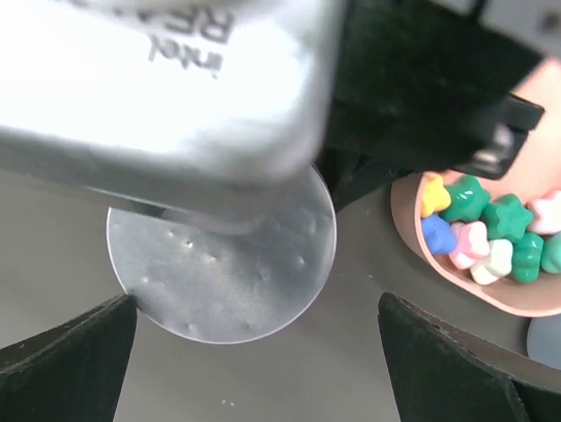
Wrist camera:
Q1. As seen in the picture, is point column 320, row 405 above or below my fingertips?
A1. In the picture, point column 320, row 405 is below the fingertips.

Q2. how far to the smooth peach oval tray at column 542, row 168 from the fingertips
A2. Distance is 16.2 centimeters.

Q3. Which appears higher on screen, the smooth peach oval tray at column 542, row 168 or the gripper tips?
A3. In the shot, the smooth peach oval tray at column 542, row 168 appears higher than the gripper tips.

